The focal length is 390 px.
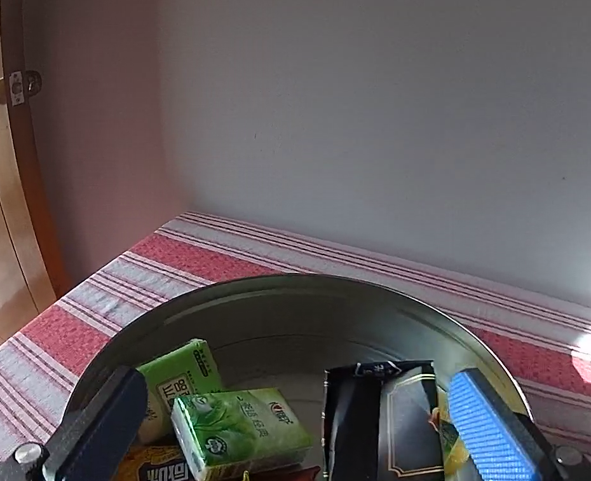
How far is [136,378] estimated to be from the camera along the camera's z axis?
9.8 centimetres

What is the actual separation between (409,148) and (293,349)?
0.252m

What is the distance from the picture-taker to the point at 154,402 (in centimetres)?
21.7

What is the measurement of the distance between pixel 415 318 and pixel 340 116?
0.838 feet

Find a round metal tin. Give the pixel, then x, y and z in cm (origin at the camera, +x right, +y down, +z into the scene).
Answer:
[293,278], at (-0.2, 2.9, 29.9)

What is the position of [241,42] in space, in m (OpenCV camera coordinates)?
(-0.066, -0.244, 0.436)

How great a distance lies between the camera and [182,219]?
543 millimetres

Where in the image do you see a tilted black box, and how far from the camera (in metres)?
(382, 428), 0.147 metres

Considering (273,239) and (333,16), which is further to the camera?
(273,239)

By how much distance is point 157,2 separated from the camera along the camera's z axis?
451 millimetres

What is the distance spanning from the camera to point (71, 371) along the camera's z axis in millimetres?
282

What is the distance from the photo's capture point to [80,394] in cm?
19.0

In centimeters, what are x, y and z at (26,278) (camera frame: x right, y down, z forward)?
(-56.4, 7.3, 67.6)

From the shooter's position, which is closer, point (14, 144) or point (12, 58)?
point (12, 58)

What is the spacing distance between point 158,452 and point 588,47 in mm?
502

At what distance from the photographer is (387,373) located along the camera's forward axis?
6.44 inches

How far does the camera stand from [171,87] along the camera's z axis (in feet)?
1.657

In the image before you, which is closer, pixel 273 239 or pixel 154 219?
pixel 273 239

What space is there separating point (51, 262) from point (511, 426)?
752 millimetres
